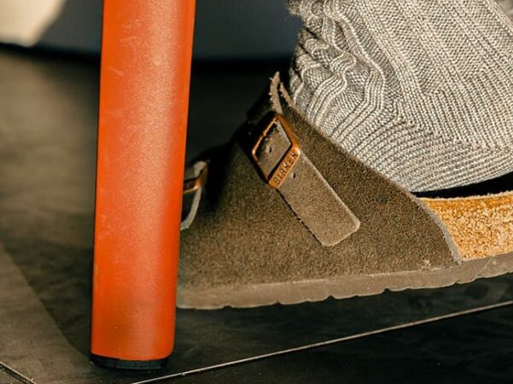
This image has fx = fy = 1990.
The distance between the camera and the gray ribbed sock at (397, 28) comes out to 37 in.
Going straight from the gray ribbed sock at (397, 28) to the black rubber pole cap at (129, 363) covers 8 in.
